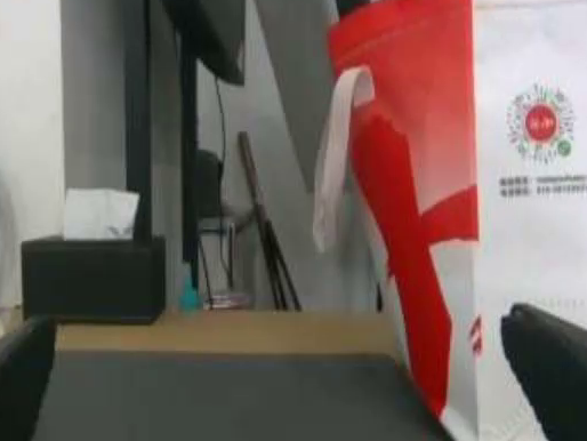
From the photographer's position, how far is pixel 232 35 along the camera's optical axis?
1.312 m

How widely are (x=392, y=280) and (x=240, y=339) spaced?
320 millimetres

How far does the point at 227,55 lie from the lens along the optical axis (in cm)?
125.8

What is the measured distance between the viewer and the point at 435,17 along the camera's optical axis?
1.454 feet

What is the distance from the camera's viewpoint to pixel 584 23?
1.395 ft

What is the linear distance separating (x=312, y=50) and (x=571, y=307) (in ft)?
4.886

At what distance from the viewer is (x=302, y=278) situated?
10.799 ft

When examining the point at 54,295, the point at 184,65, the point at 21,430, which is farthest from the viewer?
the point at 184,65

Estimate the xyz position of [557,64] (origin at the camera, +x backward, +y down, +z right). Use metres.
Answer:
(-0.423, -0.082, 0.187)

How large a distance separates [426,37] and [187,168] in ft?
3.792

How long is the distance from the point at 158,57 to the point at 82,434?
95.1 cm

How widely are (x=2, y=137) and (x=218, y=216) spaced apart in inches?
46.79

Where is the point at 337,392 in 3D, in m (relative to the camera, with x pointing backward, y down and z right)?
(-0.556, 0.131, 0.044)

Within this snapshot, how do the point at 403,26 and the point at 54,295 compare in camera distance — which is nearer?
the point at 403,26

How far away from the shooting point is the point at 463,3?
17.11 inches

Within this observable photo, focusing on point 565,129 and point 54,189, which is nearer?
point 565,129

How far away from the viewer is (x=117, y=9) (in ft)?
3.724

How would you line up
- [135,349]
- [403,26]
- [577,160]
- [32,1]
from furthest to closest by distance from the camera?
[32,1], [135,349], [403,26], [577,160]

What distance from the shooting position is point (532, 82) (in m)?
0.422

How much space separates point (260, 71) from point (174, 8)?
2282 millimetres

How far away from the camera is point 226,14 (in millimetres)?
1235

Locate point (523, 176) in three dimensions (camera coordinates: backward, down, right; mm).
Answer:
(-414, -22, 162)

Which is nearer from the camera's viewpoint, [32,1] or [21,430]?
[21,430]
